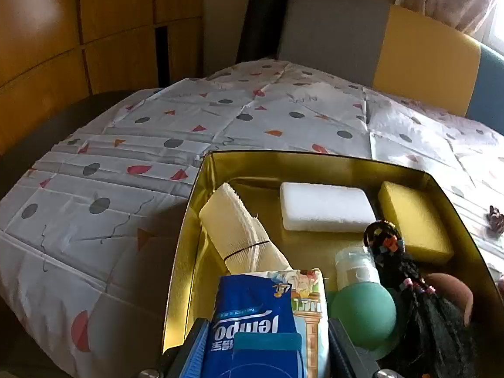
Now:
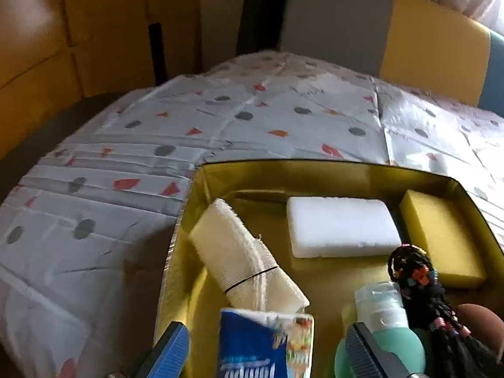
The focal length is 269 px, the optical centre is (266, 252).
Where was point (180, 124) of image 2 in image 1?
[186, 122]
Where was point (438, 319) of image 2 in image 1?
[407, 280]
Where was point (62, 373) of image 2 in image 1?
[74, 325]
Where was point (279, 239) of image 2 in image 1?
[271, 218]
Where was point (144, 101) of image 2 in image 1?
[152, 100]
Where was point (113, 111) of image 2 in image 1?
[122, 107]
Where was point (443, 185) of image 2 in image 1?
[417, 178]
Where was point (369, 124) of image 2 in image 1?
[356, 128]
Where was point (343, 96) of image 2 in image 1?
[335, 103]
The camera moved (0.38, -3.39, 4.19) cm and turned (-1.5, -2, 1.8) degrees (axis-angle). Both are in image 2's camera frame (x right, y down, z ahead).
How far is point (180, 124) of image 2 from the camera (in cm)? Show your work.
In image 1: (186, 122)
Lens distortion: too large to triangulate
Estimated depth ≈ 37.7 cm
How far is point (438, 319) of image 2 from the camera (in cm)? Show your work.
In image 1: (407, 280)
Lens distortion: too large to triangulate
Estimated depth ≈ 15.8 cm
